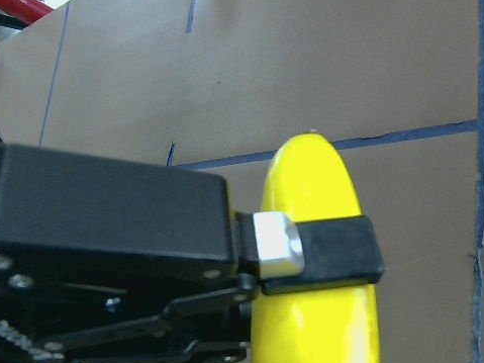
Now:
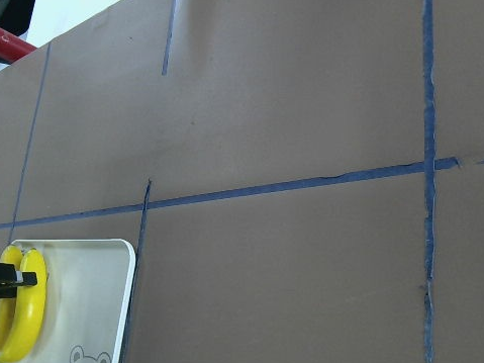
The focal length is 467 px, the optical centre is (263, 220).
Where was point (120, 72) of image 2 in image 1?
[142, 30]
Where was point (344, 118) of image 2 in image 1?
[386, 74]
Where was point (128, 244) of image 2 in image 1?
hidden
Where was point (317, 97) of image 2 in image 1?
[357, 52]
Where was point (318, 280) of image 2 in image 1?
hidden
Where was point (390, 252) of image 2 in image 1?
[436, 217]
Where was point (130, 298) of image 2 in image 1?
hidden
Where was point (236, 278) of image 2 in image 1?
hidden
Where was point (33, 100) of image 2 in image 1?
[52, 62]
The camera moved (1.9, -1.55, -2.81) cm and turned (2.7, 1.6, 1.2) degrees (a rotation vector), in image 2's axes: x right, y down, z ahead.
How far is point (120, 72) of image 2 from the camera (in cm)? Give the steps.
Same point in image 1: (142, 30)
Lens distortion: small
Corrected for the turn = (142, 30) rotated by (-2.7, -1.6, -1.2) degrees = (127, 57)
Parallax in y = 57 − 72 = -15 px
Pixels from centre = 57 − 220 = -163 px
Depth = (focal length × move down − pixels from centre × move ahead) / parallax = (467 × (-1.55) − (-163) × (-2.81)) / (-15) = (-723.85 − 458.03) / (-15) = -1181.88 / (-15) = 78.8 cm
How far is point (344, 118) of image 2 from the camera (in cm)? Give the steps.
Same point in image 1: (386, 74)
Lens distortion: small
Corrected for the turn = (386, 74) rotated by (-2.7, -1.6, -1.2) degrees = (368, 96)
Parallax in x = 368 − 344 = 24 px
Pixels from centre = 368 − 263 = 105 px
Depth = (focal length × move right − pixels from centre × move ahead) / parallax = (467 × 1.9 − 105 × (-2.81)) / 24 = (887.3 − (-295.05)) / 24 = 1182.35 / 24 = 49.3 cm
